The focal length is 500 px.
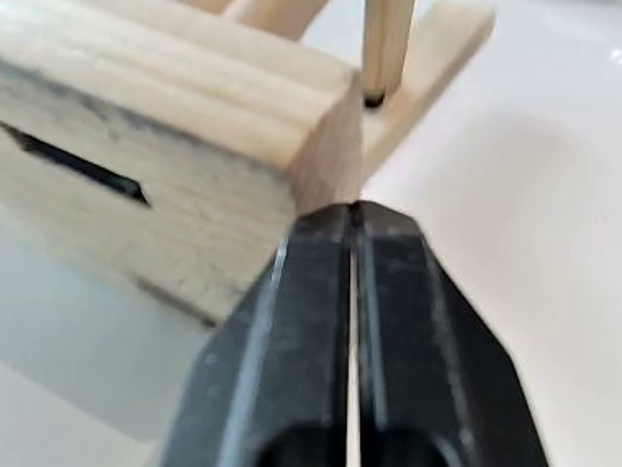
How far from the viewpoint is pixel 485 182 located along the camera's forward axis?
25.8cm

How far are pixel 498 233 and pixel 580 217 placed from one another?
49 mm

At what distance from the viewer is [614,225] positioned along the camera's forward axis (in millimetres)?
242

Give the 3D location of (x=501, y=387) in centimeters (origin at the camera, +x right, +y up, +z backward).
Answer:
(2.3, -1.9, -6.1)

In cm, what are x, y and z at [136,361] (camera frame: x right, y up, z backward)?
(-6.2, -4.5, -18.5)

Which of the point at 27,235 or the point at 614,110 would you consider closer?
the point at 27,235

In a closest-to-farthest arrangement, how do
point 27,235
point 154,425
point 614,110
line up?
point 154,425 < point 27,235 < point 614,110

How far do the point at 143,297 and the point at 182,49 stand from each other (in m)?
0.131

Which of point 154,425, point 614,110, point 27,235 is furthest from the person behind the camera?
point 614,110

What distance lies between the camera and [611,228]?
0.240m

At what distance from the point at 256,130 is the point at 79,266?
15.5 centimetres

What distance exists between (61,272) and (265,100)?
0.521 feet

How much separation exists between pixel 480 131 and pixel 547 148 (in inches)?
1.55

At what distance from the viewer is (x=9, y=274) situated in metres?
0.208

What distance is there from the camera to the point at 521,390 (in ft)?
0.201

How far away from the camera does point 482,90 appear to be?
320 mm

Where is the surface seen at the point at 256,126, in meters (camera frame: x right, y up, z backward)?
(-0.009, 0.017, -0.081)

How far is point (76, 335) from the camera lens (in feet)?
0.626

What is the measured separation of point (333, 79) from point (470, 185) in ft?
0.616

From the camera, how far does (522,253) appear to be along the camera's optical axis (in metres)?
0.225

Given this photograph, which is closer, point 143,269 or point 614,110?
point 143,269

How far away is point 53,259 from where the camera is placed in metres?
0.211

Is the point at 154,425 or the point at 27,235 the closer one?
the point at 154,425
